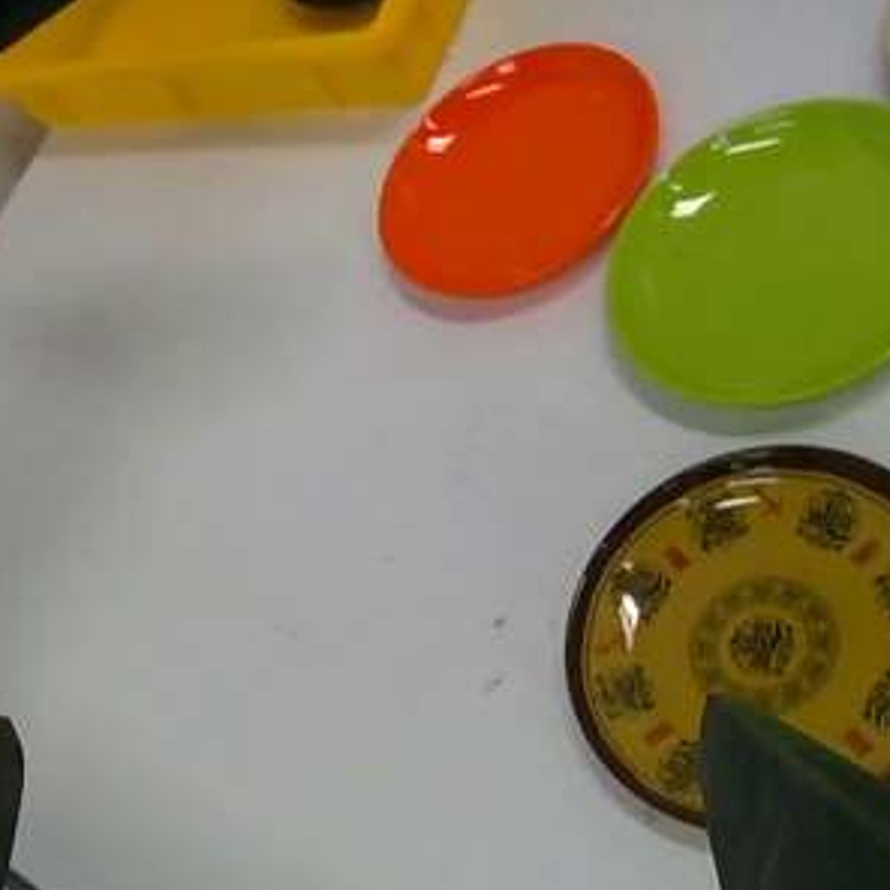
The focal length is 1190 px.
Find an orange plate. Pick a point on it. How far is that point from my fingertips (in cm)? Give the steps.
Where the fingertips would meet: pixel (358, 734), depth ≈ 14.9 cm
Orange plate: pixel (530, 157), depth ≈ 59.8 cm
Forward = object depth − fingertip depth = 59.8 − 14.9 = 44.9 cm
Right of the fingertips ≈ 7.1 cm
Down from the fingertips ≈ -23.2 cm
Total distance = √(forward² + right² + down²) = √(44.9² + 7.1² + (-23.2)²) = 51.0 cm
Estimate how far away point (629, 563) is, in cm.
47.9
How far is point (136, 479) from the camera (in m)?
0.660
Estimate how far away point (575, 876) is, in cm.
45.0
